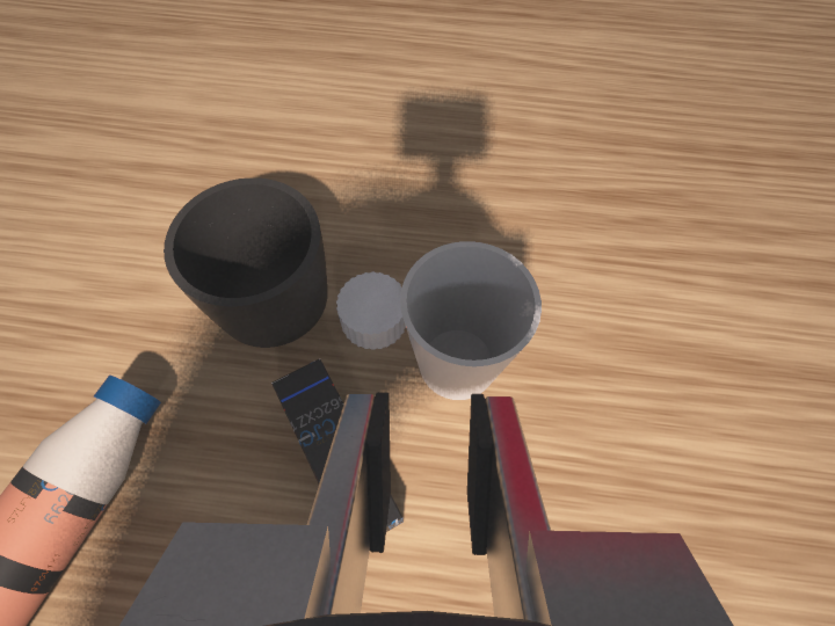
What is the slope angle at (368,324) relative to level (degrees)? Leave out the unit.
0

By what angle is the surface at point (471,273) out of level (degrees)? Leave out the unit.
83

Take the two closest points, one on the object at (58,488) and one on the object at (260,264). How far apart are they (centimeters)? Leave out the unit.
5.0

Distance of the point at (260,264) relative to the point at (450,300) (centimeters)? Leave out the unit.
13.3

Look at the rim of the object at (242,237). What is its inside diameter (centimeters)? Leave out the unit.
7.2

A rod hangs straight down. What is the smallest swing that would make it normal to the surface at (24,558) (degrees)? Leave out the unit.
42

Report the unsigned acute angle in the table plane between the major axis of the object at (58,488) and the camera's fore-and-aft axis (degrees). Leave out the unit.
23

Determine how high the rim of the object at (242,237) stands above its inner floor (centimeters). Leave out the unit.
6.3

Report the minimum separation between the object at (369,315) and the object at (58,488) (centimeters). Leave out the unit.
10.7

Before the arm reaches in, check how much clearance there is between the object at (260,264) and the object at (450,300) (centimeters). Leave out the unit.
5.3

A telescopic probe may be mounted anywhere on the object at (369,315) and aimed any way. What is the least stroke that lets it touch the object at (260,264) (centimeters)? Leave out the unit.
0.9

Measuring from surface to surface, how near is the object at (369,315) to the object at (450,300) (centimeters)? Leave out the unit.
1.2

